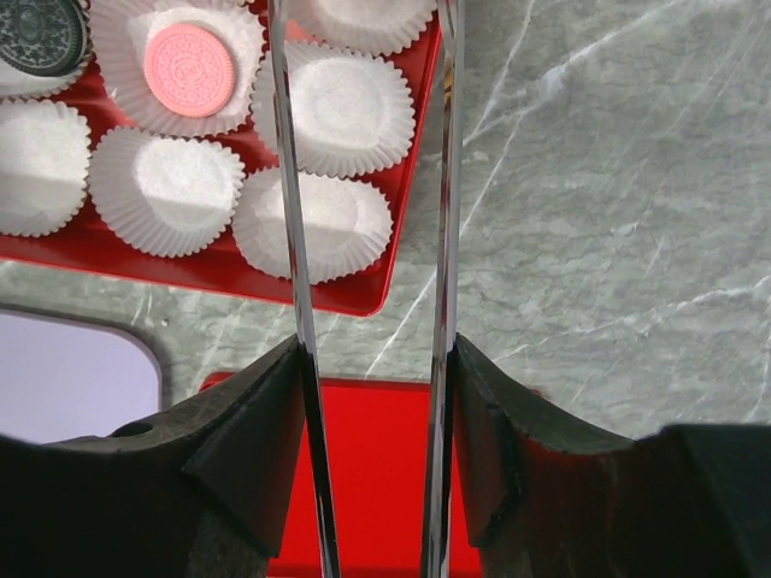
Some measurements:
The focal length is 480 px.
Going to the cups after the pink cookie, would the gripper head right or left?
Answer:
right
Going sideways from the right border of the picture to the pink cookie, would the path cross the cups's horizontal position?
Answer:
yes
